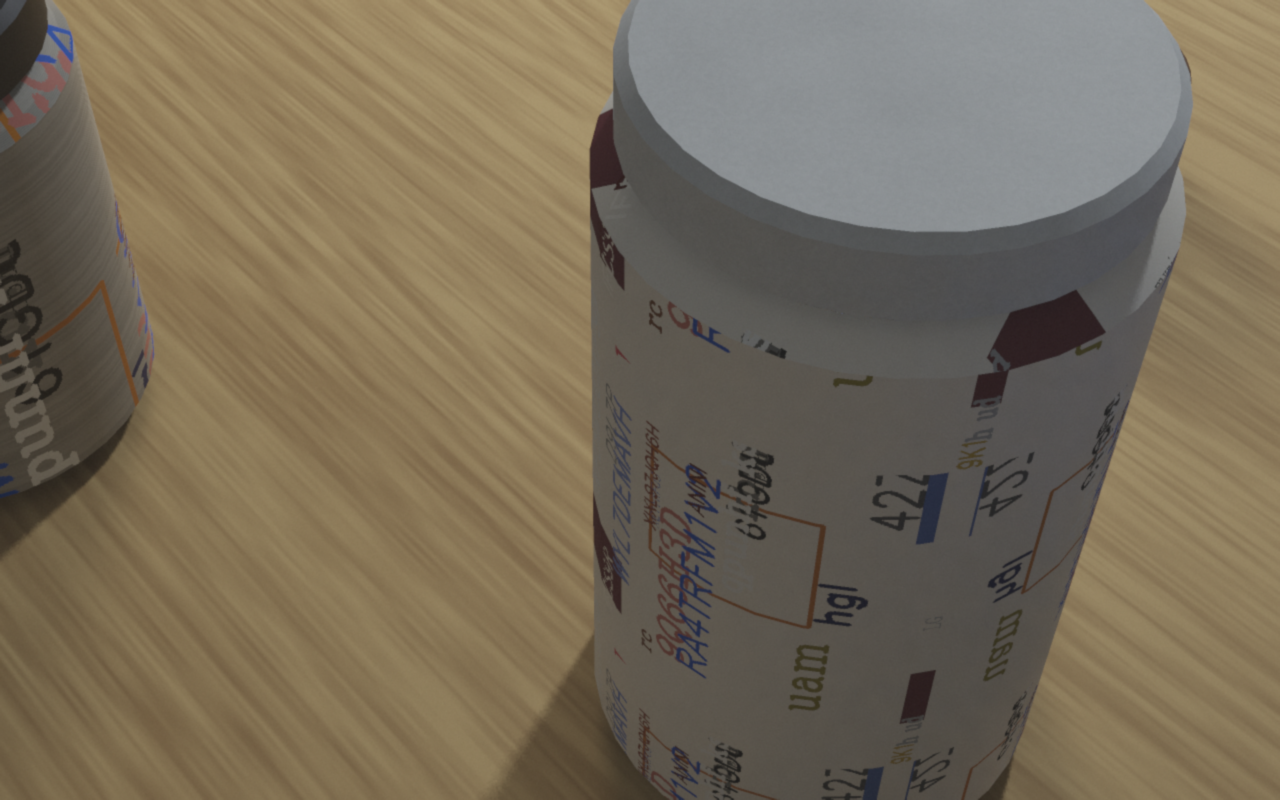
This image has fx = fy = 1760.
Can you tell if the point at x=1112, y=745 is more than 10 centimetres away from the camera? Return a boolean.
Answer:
true
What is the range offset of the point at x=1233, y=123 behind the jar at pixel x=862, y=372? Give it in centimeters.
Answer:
24.2 centimetres
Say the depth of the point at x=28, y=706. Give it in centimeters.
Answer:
33.8 centimetres
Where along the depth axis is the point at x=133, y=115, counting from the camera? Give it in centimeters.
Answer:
46.0 centimetres
